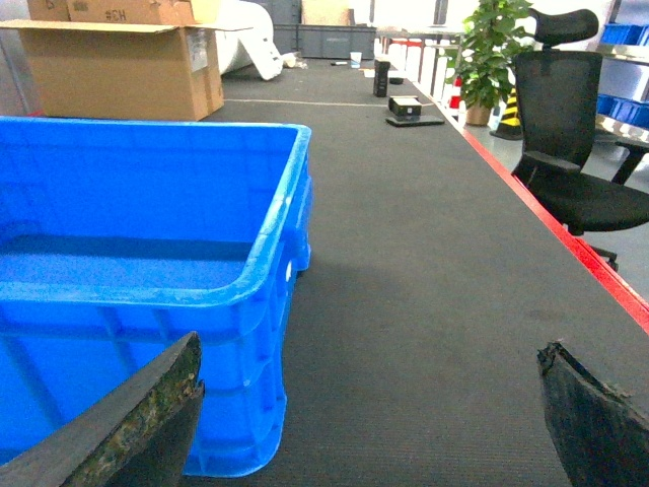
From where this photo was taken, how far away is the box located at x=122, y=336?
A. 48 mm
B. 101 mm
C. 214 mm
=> C
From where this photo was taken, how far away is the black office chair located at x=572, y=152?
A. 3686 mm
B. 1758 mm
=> B
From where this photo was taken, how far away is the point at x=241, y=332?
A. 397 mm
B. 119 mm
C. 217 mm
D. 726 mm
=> C
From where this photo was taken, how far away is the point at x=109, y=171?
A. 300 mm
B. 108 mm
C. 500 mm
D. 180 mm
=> C
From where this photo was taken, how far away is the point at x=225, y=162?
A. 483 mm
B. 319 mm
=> A
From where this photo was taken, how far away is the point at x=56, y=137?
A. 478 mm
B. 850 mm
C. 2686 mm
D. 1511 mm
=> A
